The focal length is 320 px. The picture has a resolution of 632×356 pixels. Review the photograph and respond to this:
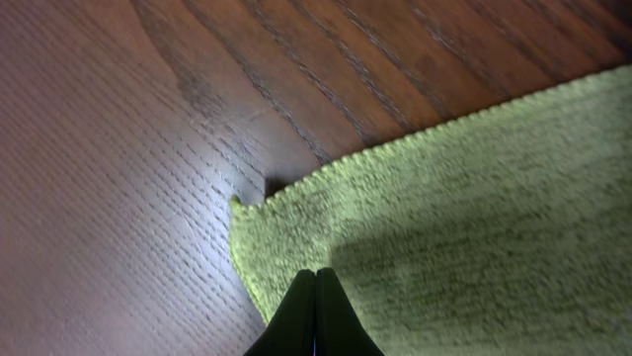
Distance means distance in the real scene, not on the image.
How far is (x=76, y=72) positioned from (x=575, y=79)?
16.6 cm

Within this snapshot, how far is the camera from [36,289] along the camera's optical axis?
0.15 metres

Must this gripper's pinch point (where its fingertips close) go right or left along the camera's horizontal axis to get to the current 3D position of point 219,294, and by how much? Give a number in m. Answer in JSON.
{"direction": "left", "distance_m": 0.036}

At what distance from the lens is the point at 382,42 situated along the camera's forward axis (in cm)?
9.4

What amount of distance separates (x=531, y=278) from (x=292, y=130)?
8.4 centimetres

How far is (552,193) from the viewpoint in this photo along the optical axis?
0.294 feet

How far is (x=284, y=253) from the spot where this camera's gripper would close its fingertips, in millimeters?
19

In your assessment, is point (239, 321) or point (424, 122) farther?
point (239, 321)

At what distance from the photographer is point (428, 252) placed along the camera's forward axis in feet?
0.32

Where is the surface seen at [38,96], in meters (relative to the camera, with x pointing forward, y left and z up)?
(0.129, 0.112, 0.033)

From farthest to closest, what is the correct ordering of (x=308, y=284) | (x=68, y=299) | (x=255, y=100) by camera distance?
1. (x=68, y=299)
2. (x=255, y=100)
3. (x=308, y=284)

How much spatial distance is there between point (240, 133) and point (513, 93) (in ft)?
0.28

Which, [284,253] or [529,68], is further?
[284,253]

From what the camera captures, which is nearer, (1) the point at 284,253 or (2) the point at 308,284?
(2) the point at 308,284

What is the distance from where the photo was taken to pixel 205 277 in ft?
0.41

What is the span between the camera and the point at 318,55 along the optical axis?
0.10 metres

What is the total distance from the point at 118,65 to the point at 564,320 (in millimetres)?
168

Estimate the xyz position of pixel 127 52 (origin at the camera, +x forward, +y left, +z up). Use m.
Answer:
(0.116, 0.067, 0.045)

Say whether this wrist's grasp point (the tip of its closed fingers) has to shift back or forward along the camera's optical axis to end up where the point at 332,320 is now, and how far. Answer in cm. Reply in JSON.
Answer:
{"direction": "back", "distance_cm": 3.2}

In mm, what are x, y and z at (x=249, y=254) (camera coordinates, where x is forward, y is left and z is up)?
(112, 22, -27)

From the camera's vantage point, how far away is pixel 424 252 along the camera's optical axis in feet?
0.32

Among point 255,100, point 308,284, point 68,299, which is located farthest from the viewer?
point 68,299

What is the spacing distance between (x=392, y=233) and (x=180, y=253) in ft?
0.27

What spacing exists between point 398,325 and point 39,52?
16.8cm

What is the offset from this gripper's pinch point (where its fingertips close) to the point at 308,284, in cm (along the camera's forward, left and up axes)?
(-1.4, 0.1, 0.8)

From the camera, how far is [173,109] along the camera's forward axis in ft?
0.38

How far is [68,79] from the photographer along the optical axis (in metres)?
0.12
